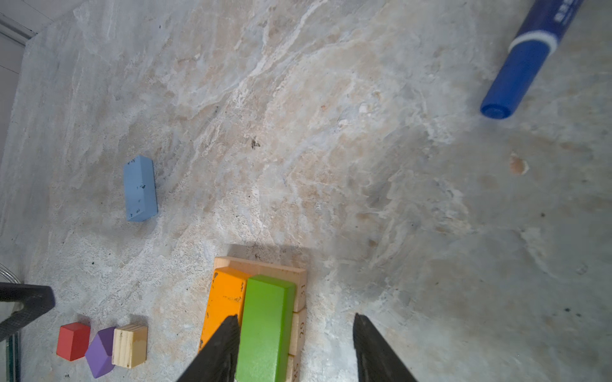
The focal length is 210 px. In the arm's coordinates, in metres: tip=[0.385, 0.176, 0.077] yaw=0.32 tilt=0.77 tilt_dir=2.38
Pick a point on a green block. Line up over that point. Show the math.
Green block: at (271, 293)
Where the gripper would land: (328, 299)
Error right in the picture: about -0.028 m
Error up in the picture: about 0.006 m
Picture right, in the arm's axes = (cos(yaw), sin(yaw)) = (cos(0.32), sin(0.32)) = (0.949, 0.315)
Picture up, in the arm's axes = (-sin(yaw), cos(yaw)) = (-0.315, 0.949)
Move = error right * picture right + error up * picture up = -0.028 * (0.949, 0.315) + 0.006 * (-0.315, 0.949) = (-0.028, -0.003) m
Goal = tip + move = (0.385, 0.176) + (-0.028, -0.003) = (0.357, 0.173) m
Length of the move = sqrt((-0.028)^2 + (-0.003)^2) = 0.028 m
Lined up already (within 0.02 m)? 0.028 >= 0.02, so no
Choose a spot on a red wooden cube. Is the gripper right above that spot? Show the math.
Red wooden cube: at (73, 341)
Where the gripper would land: (328, 299)
Error right in the picture: about -0.286 m
Error up in the picture: about -0.059 m
Picture right, in the arm's axes = (cos(yaw), sin(yaw)) = (cos(0.32), sin(0.32)) = (0.949, 0.315)
Picture up, in the arm's axes = (-sin(yaw), cos(yaw)) = (-0.315, 0.949)
Move = error right * picture right + error up * picture up = -0.286 * (0.949, 0.315) + (-0.059) * (-0.315, 0.949) = (-0.253, -0.146) m
Goal = tip + move = (0.385, 0.176) + (-0.253, -0.146) = (0.132, 0.030) m
Length of the move = sqrt((-0.253)^2 + (-0.146)^2) = 0.292 m
Lined up (within 0.02 m)? 0.292 >= 0.02, so no
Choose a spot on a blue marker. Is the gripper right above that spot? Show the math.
Blue marker: at (547, 21)
Where the gripper would land: (328, 299)
Error right in the picture: about 0.121 m
Error up in the picture: about 0.135 m
Picture right, in the arm's axes = (cos(yaw), sin(yaw)) = (cos(0.32), sin(0.32)) = (0.949, 0.315)
Picture up, in the arm's axes = (-sin(yaw), cos(yaw)) = (-0.315, 0.949)
Move = error right * picture right + error up * picture up = 0.121 * (0.949, 0.315) + 0.135 * (-0.315, 0.949) = (0.072, 0.166) m
Goal = tip + move = (0.385, 0.176) + (0.072, 0.166) = (0.457, 0.342) m
Length of the move = sqrt(0.072^2 + 0.166^2) = 0.181 m
Lined up (within 0.02 m)? 0.181 >= 0.02, so no
